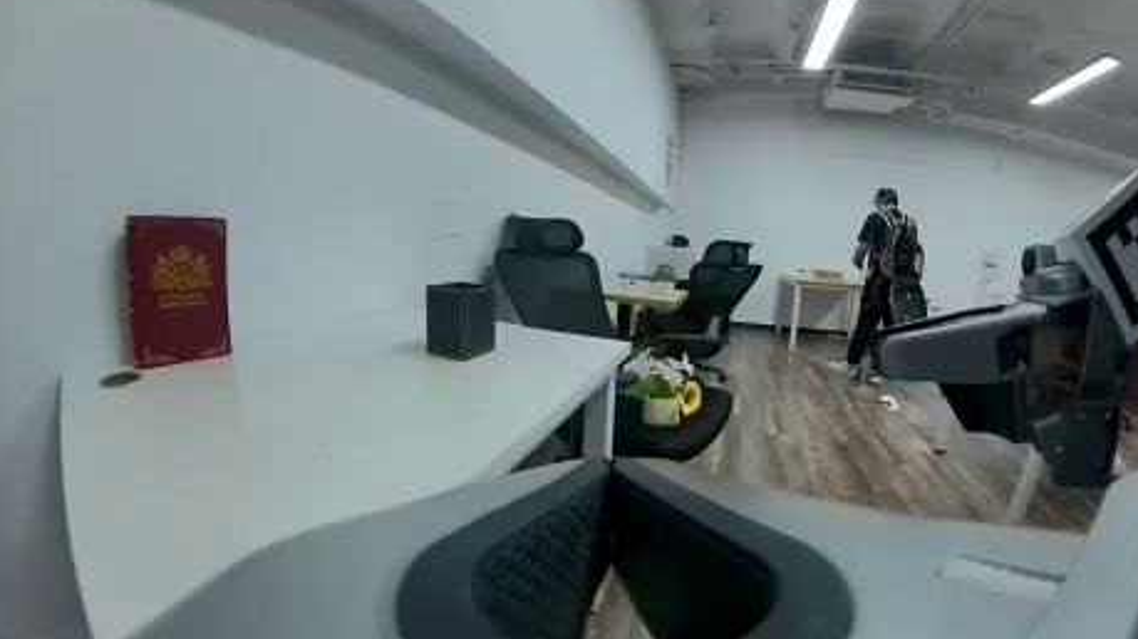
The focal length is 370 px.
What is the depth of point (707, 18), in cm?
284.5
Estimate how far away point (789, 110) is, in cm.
429.0
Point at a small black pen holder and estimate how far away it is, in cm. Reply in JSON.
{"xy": [457, 308], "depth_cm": 57.6}
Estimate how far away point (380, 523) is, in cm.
6.5
